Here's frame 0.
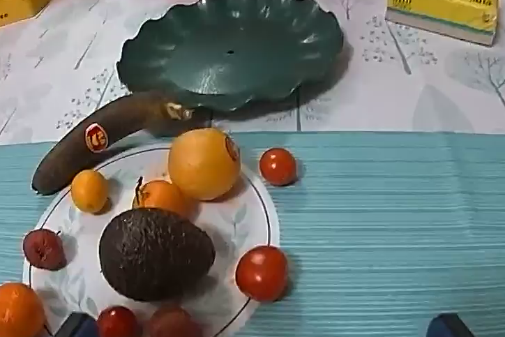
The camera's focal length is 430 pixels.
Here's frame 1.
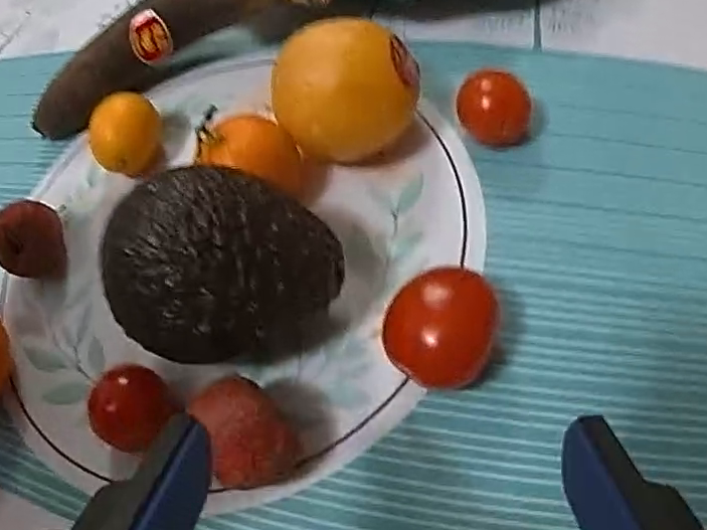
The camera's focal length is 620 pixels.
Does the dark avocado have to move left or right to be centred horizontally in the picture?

Right

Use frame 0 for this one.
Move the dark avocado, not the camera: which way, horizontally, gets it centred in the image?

Right

